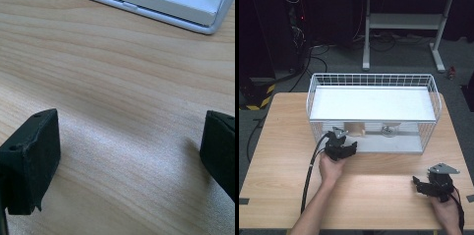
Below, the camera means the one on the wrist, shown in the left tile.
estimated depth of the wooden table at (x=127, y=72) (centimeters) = 12.9
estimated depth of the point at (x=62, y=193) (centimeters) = 9.5
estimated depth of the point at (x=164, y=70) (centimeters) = 13.0
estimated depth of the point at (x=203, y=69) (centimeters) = 13.1
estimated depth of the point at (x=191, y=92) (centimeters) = 12.3
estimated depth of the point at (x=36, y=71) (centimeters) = 12.7
